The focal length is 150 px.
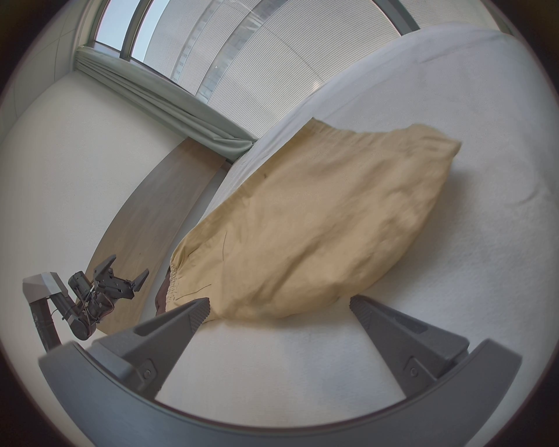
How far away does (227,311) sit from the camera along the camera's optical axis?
5.53 inches

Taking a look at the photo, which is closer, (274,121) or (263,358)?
(263,358)

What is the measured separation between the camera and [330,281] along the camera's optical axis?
76 mm

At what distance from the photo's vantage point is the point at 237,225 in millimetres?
270

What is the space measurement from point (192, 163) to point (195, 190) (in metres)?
0.231

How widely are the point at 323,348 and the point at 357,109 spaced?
300 mm

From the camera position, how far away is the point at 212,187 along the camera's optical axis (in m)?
1.094

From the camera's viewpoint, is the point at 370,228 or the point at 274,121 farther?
the point at 274,121

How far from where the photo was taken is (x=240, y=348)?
0.388ft

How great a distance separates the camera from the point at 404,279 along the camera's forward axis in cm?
6.0

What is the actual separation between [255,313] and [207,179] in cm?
118.1

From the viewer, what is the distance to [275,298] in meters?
0.096

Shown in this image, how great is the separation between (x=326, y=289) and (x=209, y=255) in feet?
0.821

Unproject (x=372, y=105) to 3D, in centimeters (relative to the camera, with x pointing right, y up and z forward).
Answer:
(13.8, 17.2, 16.2)

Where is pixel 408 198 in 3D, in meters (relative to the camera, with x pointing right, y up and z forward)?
(0.068, 0.013, 0.063)

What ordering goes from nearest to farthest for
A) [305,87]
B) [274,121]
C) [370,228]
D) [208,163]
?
[370,228]
[305,87]
[274,121]
[208,163]

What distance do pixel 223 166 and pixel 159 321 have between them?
1334mm

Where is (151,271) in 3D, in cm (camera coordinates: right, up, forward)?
(-70.9, -26.5, 67.3)

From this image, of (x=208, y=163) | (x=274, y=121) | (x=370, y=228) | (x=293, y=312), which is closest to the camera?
(x=370, y=228)

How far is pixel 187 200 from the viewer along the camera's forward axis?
0.942 meters

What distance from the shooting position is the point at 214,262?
0.249 m

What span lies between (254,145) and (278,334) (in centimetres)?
115.0

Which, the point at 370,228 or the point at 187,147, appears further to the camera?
the point at 187,147
